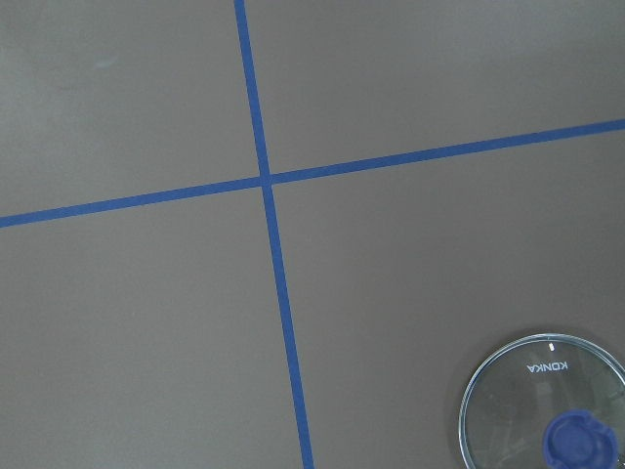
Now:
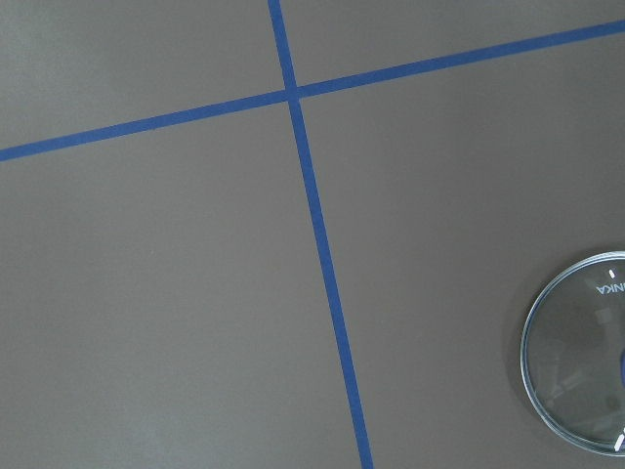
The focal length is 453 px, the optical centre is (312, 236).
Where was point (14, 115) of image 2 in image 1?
[21, 187]
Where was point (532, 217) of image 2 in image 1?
[473, 298]
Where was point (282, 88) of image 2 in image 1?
[257, 175]
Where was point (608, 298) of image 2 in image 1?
[539, 376]
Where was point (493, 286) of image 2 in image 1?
[437, 359]
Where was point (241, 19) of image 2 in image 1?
[225, 115]
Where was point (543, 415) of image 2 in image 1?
out of view
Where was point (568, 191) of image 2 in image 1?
[505, 276]
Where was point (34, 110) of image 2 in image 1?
[40, 184]
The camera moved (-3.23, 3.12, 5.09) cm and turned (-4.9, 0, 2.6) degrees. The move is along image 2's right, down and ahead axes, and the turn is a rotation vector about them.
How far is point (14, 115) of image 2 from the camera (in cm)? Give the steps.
In image 1: (21, 187)
Lens distortion: small
Without the rotation = (21, 187) rotated by (4.9, 0, -2.6) degrees = (15, 161)
Disparity in y = 161 − 115 = 46 px
Pixels from centre = 161 − 236 = -75 px
Depth = (focal length × move down − pixels from centre × move ahead) / disparity = (453 × 3.12 − (-75) × 5.09) / 46 = (1413.36 − (-381.75)) / 46 = 1795.11 / 46 = 39.0 cm
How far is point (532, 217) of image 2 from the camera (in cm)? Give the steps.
In image 1: (473, 298)
Lens distortion: small
Without the rotation = (473, 298) rotated by (4.9, 0, -2.6) degrees = (474, 252)
Disparity in x = 474 − 532 = -58 px
Pixels from centre = 474 − 312 = 162 px
Depth = (focal length × move right − pixels from centre × move ahead) / disparity = (453 × (-3.23) − 162 × 5.09) / (-58) = (-1463.19 − 824.58) / (-58) = -2287.77 / (-58) = 39.4 cm
